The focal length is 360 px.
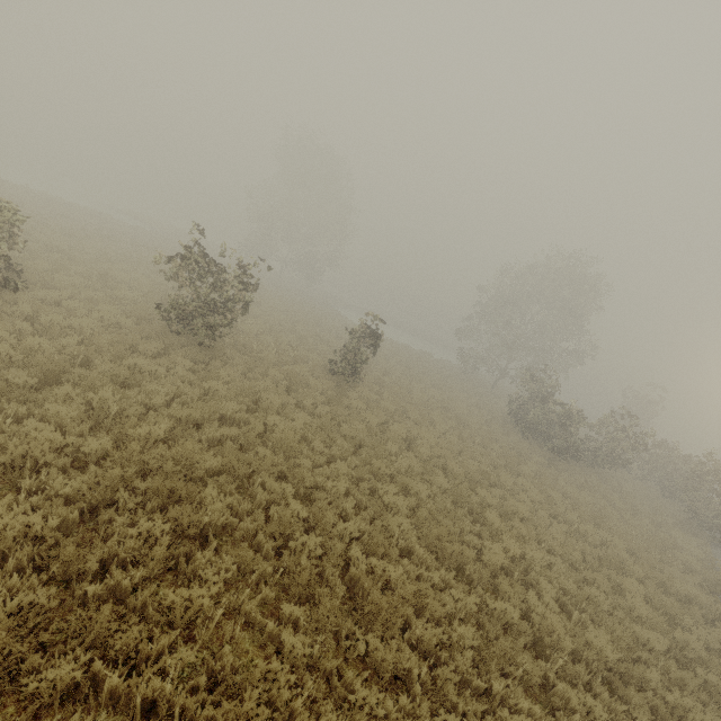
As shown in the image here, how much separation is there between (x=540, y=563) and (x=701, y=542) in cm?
1420

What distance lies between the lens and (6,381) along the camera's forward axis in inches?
279

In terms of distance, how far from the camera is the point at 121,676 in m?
3.70

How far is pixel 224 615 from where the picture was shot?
15.9 feet

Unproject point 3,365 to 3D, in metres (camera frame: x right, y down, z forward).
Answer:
(-7.38, 0.10, 7.46)

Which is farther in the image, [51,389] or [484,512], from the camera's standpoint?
[484,512]

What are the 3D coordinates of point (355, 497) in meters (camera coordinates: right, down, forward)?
(-0.12, 3.27, 8.61)

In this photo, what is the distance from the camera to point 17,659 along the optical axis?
339 centimetres

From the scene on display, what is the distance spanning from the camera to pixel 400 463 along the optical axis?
10.9m

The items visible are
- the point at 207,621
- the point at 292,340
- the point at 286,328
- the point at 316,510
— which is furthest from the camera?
the point at 286,328

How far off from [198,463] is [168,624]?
3082 mm

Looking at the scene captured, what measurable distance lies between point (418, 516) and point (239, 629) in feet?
16.1

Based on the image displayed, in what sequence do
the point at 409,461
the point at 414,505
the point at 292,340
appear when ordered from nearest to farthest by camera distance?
the point at 414,505
the point at 409,461
the point at 292,340

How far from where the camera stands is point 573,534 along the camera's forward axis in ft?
39.8

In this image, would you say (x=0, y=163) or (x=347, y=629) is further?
(x=0, y=163)

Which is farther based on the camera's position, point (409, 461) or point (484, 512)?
point (409, 461)

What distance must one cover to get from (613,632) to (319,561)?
21.0 feet

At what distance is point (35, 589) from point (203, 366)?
8055mm

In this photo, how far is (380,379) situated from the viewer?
18953 millimetres

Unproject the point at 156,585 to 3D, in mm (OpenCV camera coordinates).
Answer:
(-2552, 2805, 4500)

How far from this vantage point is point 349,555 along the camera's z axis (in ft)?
22.5
